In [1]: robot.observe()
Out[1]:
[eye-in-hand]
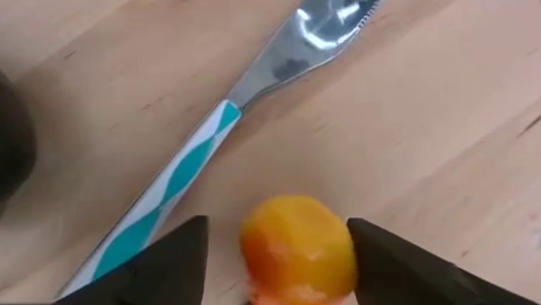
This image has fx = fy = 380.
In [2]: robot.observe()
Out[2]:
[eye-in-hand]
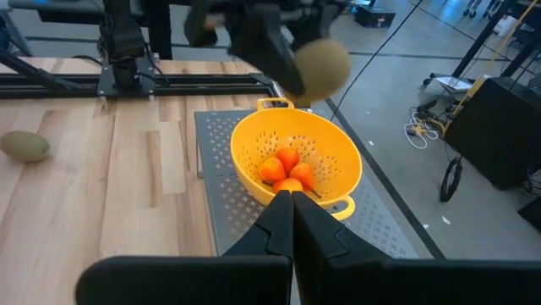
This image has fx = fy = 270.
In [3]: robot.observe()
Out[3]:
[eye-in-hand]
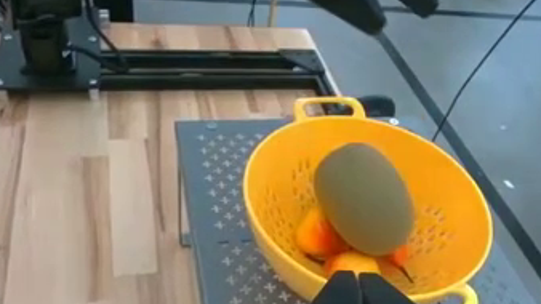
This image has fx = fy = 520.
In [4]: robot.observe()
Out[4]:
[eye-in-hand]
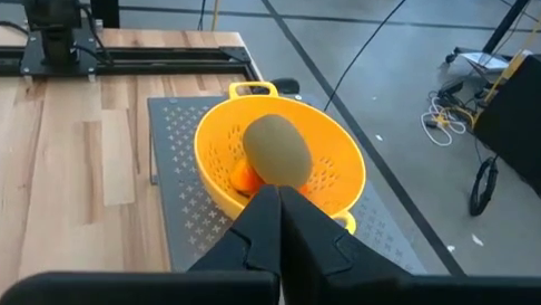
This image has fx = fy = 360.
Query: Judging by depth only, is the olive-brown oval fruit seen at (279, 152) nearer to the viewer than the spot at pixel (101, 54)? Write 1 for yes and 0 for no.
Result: 1
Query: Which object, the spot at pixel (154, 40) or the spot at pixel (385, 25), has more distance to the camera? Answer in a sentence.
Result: The spot at pixel (385, 25) is the farther one.
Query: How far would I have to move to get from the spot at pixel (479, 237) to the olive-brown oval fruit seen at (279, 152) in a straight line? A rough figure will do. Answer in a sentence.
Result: They're about 183cm apart.
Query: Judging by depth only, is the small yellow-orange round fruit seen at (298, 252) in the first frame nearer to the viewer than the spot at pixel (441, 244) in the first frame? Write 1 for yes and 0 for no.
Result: 1
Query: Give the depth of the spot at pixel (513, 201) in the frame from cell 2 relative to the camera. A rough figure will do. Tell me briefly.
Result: About 192cm from the camera.
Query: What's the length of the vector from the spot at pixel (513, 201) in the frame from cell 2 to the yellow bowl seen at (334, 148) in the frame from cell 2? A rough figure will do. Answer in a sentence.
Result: I get 230cm.
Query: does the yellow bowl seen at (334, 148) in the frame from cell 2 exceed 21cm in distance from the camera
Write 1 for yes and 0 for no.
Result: 1
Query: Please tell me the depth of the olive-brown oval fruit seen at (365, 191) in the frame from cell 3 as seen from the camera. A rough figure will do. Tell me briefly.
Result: Depth: 30cm.
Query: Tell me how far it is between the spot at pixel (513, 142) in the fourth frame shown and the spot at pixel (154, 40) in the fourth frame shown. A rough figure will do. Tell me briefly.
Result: Estimated: 221cm.
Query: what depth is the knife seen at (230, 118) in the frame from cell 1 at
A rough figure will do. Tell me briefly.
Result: About 10cm.
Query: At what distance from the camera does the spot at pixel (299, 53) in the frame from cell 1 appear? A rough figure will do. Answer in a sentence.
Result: The spot at pixel (299, 53) in the frame from cell 1 sits about 11cm away.
